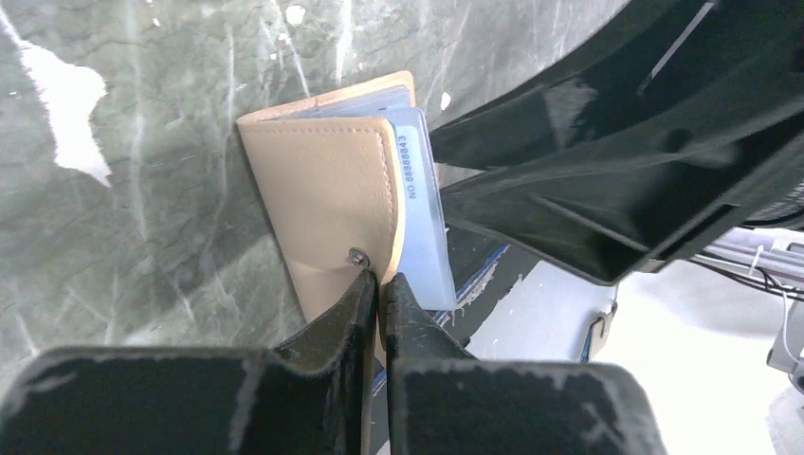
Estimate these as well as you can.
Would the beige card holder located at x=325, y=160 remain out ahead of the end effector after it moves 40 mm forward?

No

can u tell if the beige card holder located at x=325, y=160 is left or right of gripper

Left

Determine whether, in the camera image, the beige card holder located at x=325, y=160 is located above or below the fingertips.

Above

